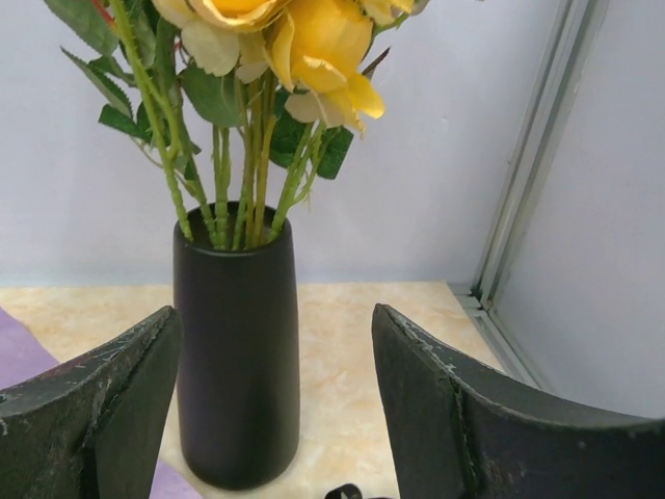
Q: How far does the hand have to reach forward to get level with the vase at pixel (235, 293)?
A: 0.069 m along the approach axis.
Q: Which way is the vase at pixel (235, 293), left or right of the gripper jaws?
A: Left, as far as I can tell.
